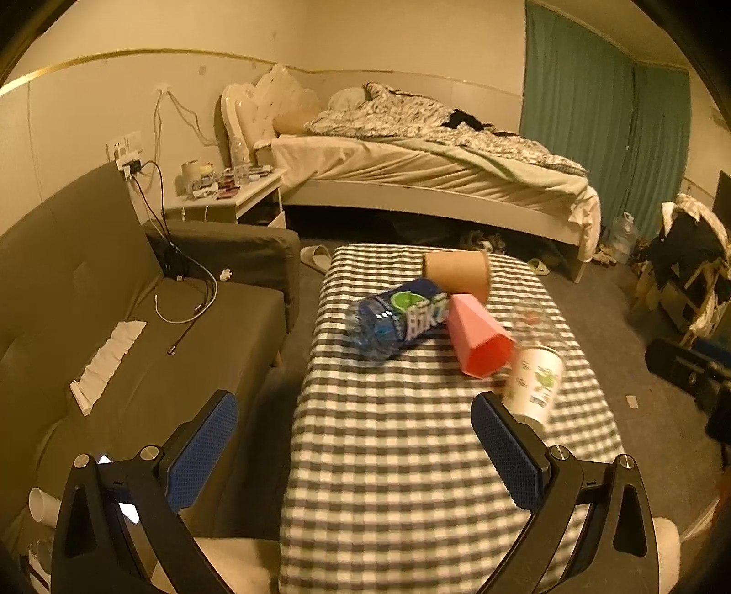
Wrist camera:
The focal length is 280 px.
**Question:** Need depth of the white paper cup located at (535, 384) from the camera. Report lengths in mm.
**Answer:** 228 millimeters

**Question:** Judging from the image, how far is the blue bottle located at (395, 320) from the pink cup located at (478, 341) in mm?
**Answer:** 91 millimeters

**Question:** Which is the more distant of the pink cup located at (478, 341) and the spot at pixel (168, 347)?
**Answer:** the spot at pixel (168, 347)

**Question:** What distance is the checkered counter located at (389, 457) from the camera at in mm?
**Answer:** 237 millimeters

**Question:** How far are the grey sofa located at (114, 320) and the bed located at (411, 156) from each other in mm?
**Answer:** 1373 millimeters

